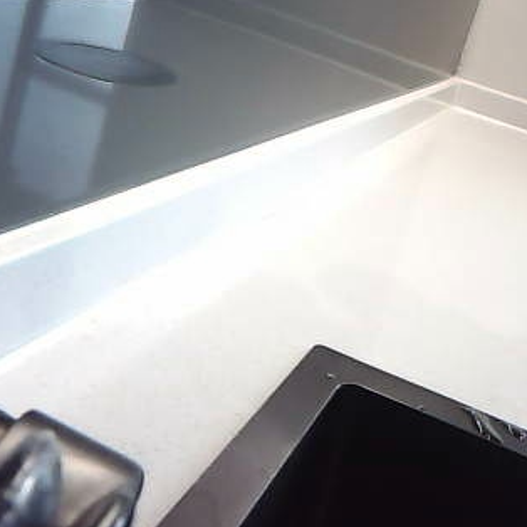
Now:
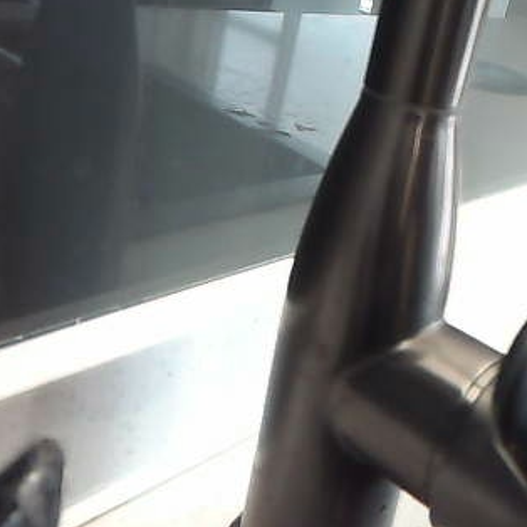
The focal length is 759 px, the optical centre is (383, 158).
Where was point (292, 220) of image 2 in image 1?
out of view
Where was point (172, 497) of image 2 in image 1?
out of view
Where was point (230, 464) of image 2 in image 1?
out of view
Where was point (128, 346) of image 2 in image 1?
out of view
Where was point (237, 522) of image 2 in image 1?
out of view
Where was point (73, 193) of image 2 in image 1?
out of view
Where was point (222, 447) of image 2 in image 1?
out of view
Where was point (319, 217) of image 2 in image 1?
out of view
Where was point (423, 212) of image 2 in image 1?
out of view
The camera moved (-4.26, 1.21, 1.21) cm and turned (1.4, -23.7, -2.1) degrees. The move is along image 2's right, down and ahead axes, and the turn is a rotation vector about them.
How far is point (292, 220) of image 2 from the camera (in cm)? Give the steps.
Match in image 1: out of view, so can't triangulate
Depth: about 29.4 cm
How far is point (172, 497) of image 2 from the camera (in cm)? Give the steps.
Match in image 1: out of view, so can't triangulate
Depth: about 23.7 cm
